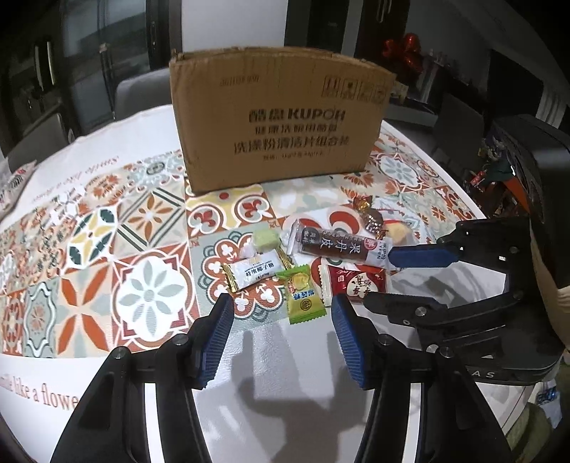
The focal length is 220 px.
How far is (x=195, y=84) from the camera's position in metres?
0.134

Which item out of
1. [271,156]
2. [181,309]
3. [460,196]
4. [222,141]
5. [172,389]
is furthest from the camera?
[460,196]

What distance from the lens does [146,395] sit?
0.113 meters

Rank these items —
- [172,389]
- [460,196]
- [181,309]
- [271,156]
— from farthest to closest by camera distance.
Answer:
[460,196] > [271,156] > [181,309] > [172,389]

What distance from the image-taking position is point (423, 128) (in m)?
2.287

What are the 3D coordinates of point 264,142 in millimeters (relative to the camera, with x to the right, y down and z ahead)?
(-18, -101, 207)

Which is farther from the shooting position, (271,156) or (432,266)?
(271,156)

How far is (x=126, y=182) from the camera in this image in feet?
0.820

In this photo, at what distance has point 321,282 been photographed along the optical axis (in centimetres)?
18.0

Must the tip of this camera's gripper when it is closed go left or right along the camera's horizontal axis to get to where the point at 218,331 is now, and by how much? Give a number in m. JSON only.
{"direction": "left", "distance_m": 0.030}

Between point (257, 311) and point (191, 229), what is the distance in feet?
0.352

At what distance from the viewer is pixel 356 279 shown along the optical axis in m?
0.167

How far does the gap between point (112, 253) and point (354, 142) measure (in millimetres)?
306

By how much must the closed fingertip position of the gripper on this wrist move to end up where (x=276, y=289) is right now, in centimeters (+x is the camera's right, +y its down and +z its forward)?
(-0.5, 0.4, 4.9)

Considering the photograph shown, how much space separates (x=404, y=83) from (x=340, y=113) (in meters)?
2.896

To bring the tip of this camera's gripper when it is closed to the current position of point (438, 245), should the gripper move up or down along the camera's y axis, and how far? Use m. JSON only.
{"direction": "up", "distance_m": 0.032}

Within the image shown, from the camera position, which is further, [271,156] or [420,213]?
[420,213]

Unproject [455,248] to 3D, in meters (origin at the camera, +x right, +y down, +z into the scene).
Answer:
(0.126, 0.004, 0.123)

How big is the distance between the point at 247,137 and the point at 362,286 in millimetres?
172

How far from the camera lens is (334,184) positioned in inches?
10.50

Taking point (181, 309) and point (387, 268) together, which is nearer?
point (181, 309)

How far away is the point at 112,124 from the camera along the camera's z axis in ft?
1.312

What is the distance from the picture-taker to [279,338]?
0.155 meters

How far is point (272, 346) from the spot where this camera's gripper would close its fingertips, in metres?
0.049

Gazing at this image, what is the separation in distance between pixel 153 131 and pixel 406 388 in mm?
504

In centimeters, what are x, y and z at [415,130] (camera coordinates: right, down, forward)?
(184.8, -155.7, 235.1)

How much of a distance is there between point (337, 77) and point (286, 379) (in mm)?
263
